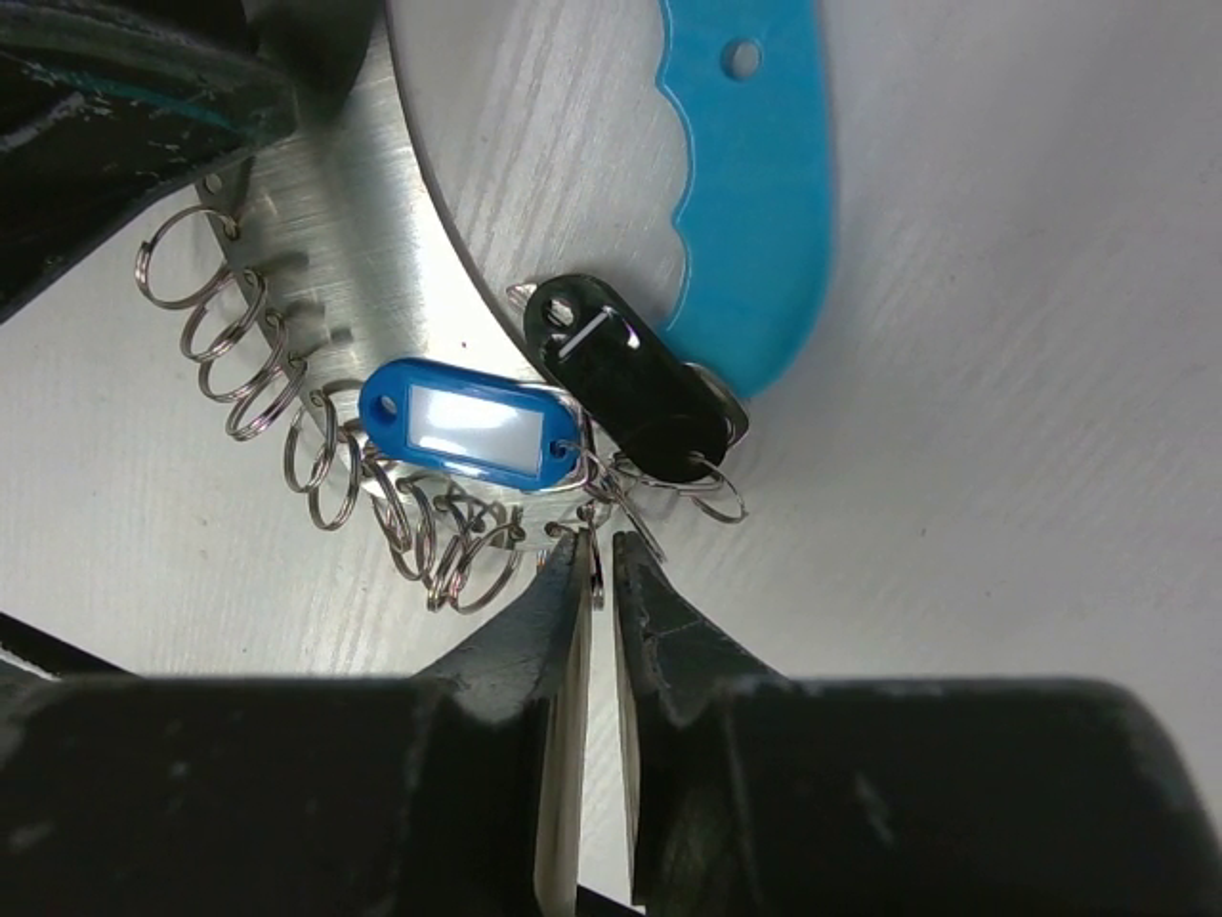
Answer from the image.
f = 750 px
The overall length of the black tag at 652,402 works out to 46 millimetres.
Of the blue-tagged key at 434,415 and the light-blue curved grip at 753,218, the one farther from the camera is the blue-tagged key.
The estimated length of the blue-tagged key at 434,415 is 49 millimetres.
